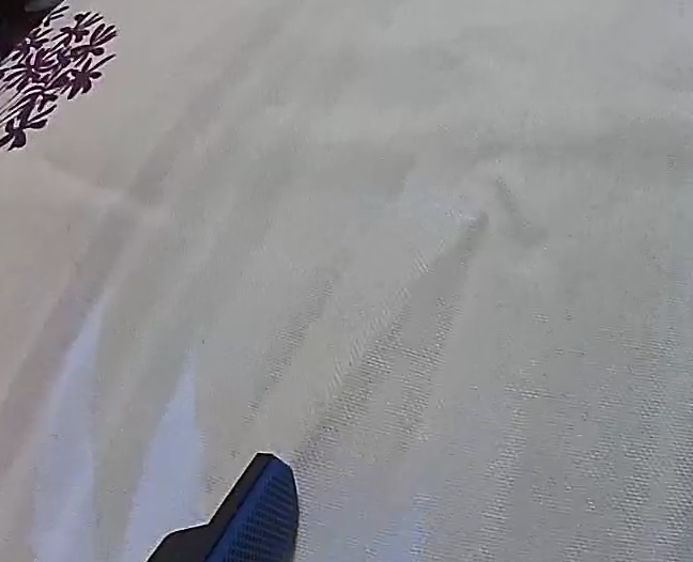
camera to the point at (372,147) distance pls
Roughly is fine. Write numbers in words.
seventeen centimetres
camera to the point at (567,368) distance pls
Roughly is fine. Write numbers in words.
twelve centimetres
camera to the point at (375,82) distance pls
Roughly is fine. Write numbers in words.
nineteen centimetres
